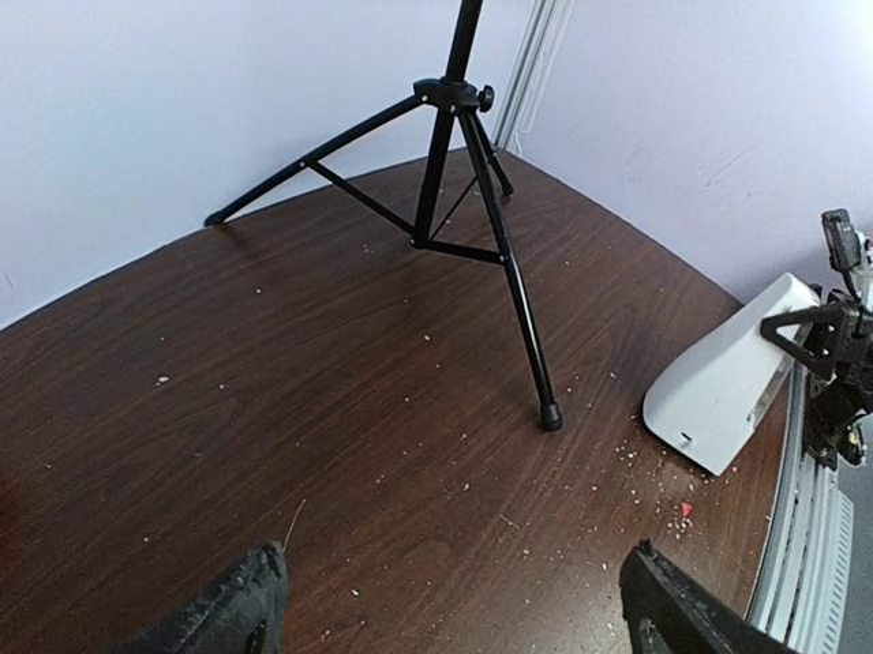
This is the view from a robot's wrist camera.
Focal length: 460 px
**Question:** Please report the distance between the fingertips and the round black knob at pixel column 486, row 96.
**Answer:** It measures 16.1 in.

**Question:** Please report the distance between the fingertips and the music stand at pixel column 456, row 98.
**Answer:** It measures 15.5 in.

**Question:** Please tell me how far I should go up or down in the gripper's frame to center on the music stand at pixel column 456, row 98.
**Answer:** It's 5.0 in up in the gripper's frame.

